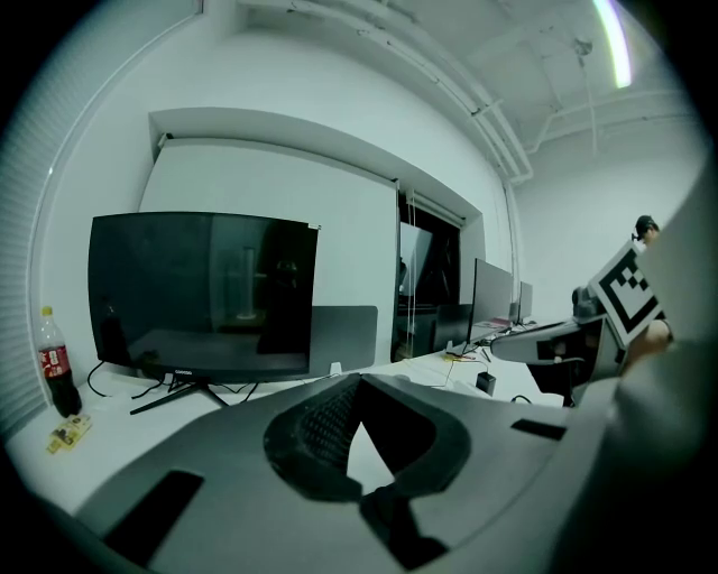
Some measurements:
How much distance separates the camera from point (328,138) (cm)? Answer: 63.8
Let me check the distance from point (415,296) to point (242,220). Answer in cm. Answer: 113.7
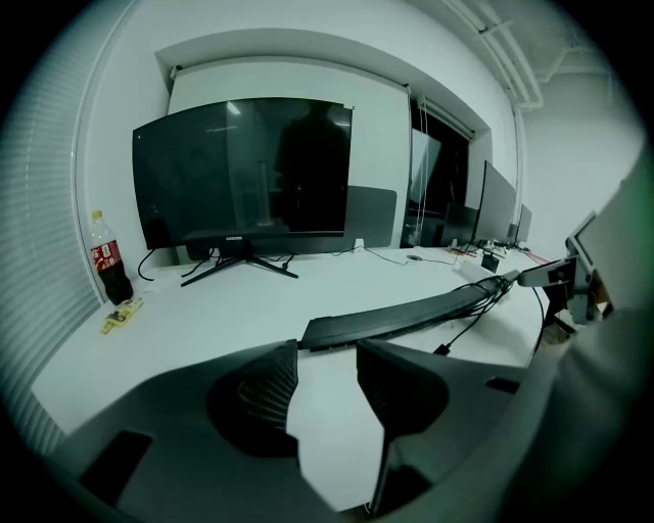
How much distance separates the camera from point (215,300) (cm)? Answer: 29.5
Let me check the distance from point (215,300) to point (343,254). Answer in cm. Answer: 44.6
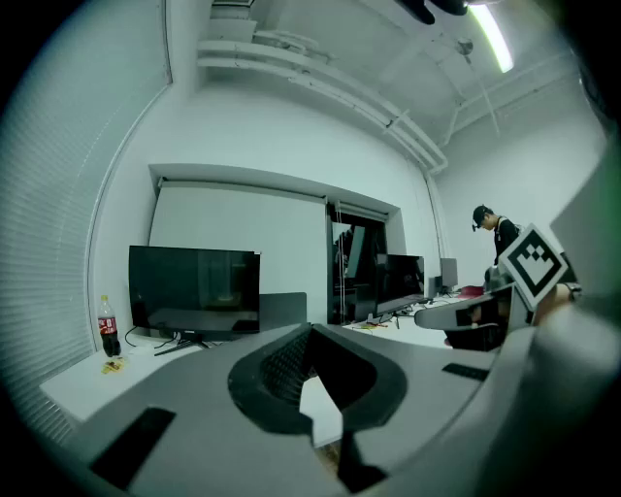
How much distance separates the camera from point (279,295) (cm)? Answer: 74.7
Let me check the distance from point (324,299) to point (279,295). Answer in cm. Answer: 44.8
